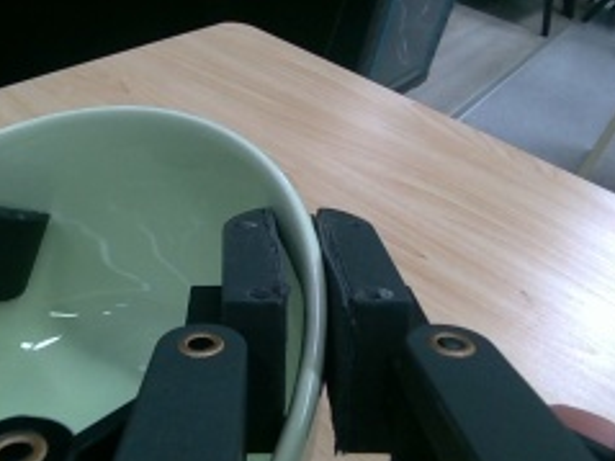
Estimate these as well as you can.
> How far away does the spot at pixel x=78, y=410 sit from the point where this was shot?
about 14.6 centimeters
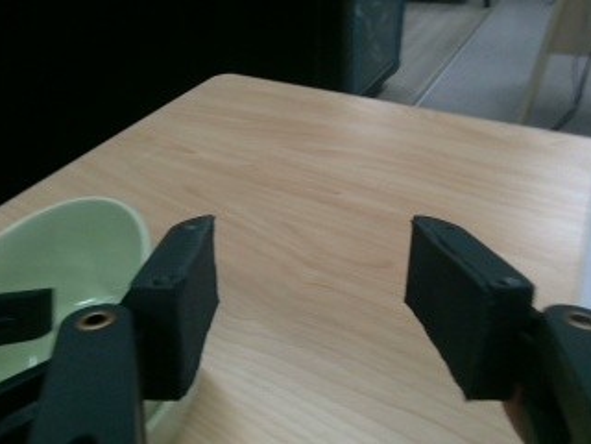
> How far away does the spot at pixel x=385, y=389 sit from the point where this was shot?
about 23.7 centimeters
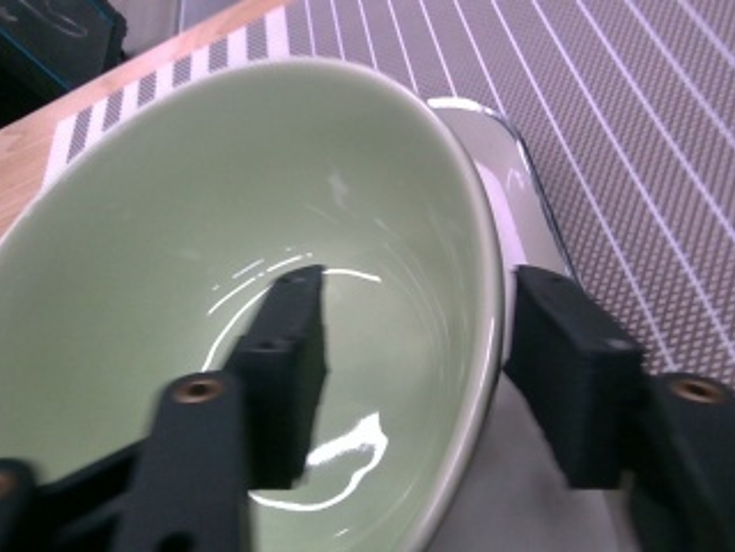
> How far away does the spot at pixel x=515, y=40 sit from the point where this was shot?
about 17.9 centimeters
